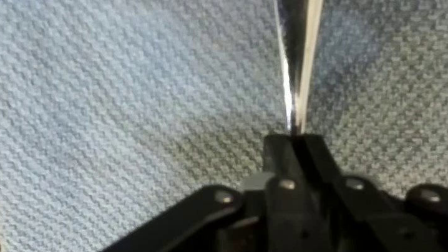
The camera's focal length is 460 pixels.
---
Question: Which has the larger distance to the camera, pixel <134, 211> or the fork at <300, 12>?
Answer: Pixel <134, 211>

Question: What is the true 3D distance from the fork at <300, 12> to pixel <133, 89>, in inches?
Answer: About 2.7 inches

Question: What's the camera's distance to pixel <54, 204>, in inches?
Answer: About 7.8 inches

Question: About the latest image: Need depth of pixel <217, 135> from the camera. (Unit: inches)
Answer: About 7.3 inches

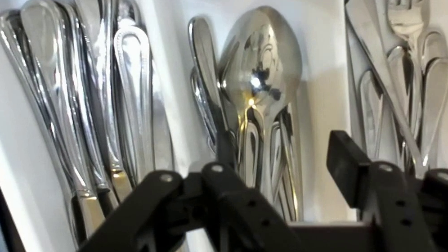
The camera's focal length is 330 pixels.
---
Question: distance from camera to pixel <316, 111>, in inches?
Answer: About 8.3 inches

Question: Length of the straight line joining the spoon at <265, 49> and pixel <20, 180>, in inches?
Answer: About 6.3 inches

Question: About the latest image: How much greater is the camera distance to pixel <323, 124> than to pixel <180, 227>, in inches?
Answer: About 3.4 inches

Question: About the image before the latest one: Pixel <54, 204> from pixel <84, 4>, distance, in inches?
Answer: About 3.4 inches

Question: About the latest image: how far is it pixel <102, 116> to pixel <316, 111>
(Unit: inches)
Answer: About 5.3 inches

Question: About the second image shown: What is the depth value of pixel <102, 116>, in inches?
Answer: About 8.1 inches

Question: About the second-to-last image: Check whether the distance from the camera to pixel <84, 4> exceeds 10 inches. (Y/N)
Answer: N

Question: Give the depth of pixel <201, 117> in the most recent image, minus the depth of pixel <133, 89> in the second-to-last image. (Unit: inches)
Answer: 1.3 inches

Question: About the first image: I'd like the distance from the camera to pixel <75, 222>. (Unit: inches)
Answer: About 7.9 inches

